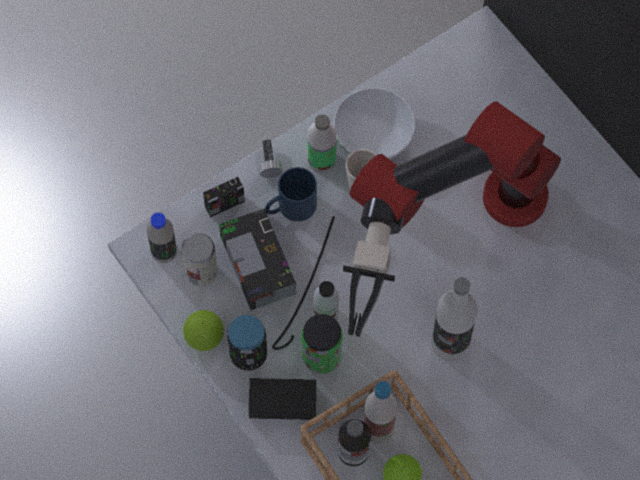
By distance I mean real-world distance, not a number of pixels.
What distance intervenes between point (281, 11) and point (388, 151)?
3.465ft

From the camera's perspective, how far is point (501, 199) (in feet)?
11.796

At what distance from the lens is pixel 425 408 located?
11.328ft

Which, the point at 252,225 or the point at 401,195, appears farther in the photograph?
the point at 252,225

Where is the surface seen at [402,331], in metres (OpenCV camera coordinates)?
(0.165, 0.183, 3.519)

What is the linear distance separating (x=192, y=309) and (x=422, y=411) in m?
0.520

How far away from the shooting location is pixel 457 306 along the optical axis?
3.288 m

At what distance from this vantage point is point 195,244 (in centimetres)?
346.3

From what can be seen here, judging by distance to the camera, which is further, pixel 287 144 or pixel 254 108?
pixel 254 108

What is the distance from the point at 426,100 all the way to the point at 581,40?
0.376 metres

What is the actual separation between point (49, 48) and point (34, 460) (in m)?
1.110

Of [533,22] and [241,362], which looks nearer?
[241,362]

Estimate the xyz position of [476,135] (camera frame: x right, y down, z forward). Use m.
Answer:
(0.285, -0.190, 3.205)

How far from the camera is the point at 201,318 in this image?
3.450 m

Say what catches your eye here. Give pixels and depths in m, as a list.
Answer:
- bottle (161, 238): 3.478 m

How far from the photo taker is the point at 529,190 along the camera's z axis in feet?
11.317

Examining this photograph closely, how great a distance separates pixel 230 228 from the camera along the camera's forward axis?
11.636 ft

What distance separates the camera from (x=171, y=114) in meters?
4.490
